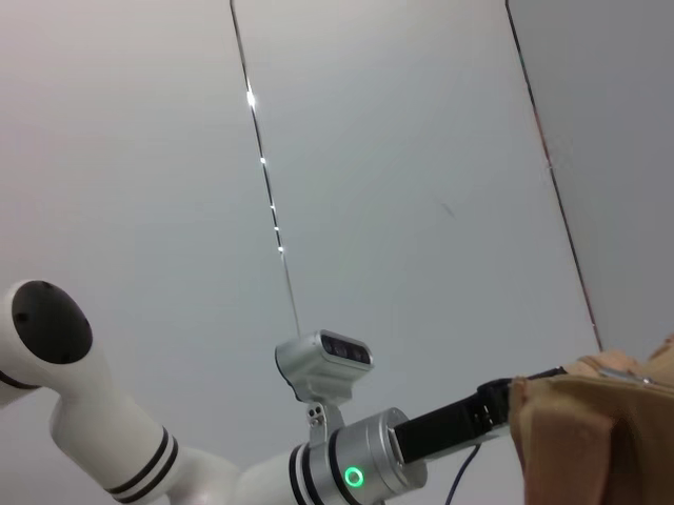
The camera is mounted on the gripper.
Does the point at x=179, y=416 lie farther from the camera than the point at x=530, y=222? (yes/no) no
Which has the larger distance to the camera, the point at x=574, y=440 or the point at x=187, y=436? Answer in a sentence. Comparing how far the point at x=574, y=440 and the point at x=187, y=436 are from the camera, the farther is the point at x=187, y=436.
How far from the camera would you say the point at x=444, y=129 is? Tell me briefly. The depth of the point at x=444, y=129 is 35.7in.
